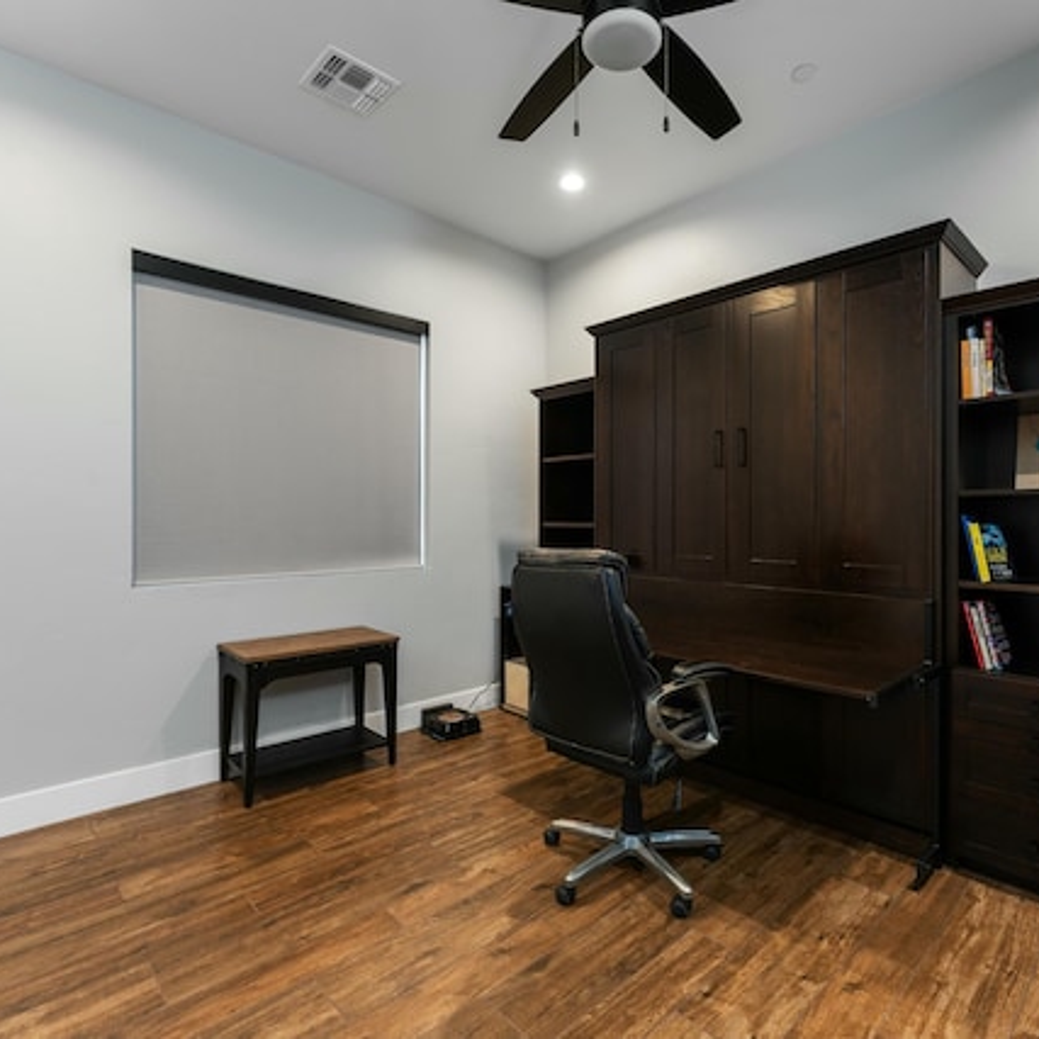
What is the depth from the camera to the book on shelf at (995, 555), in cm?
242.6
